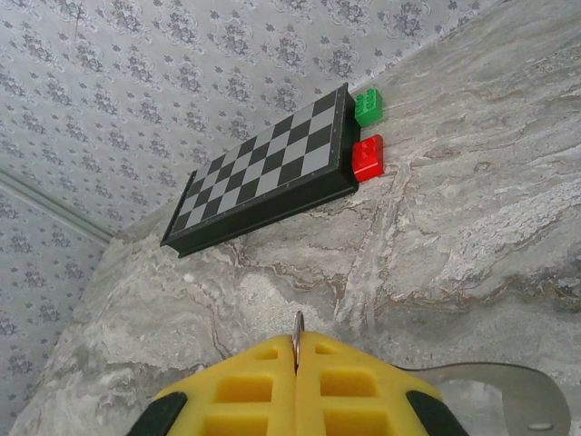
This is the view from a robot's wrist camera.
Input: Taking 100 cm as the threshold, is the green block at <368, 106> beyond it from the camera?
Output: no
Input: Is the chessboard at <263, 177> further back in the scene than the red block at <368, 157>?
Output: yes
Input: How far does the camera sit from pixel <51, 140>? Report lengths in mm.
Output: 759 mm
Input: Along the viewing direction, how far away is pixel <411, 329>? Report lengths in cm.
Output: 28.3 cm
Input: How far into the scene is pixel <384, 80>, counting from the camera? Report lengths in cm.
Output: 52.7 cm
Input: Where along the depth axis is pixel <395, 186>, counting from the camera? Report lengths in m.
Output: 0.387 m
